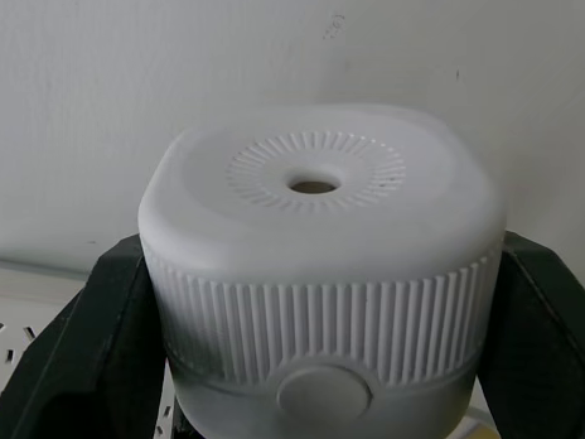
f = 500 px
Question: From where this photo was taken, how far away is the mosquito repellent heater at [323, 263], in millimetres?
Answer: 63 millimetres, roughly.

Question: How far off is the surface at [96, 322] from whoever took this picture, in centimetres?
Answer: The camera is 6.6 centimetres from the surface at [96, 322].

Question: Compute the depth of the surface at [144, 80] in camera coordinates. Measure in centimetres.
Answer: Depth: 21.4 centimetres.

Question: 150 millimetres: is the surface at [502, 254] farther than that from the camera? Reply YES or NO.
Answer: NO.

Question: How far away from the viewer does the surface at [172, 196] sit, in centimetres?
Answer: Roughly 7.4 centimetres.

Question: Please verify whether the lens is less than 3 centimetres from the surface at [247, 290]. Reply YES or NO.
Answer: NO.

